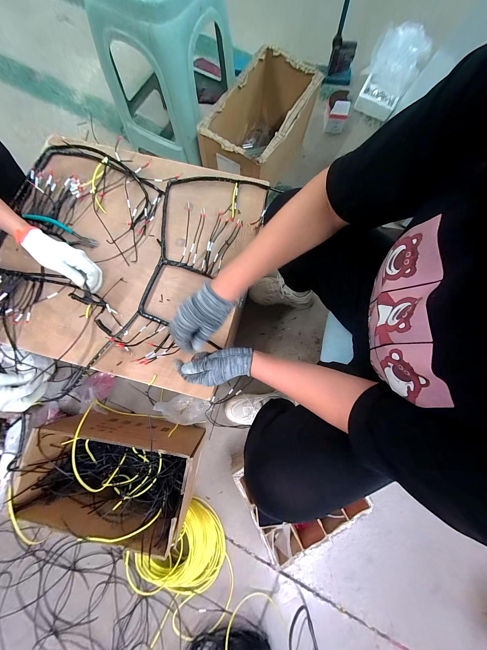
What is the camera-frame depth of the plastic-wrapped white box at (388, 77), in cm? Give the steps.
Edge pixels: (420, 24), (363, 115)
Real size across the line of sight: about 49.8 cm
Size in pixels = sqrt((420 - 363)^2 + (115 - 24)^2) = 107 px
Focal length: about 220 px
Depth = focal length * real size / size in pixels = 220 * 49.8 / 107 = 102.4 cm
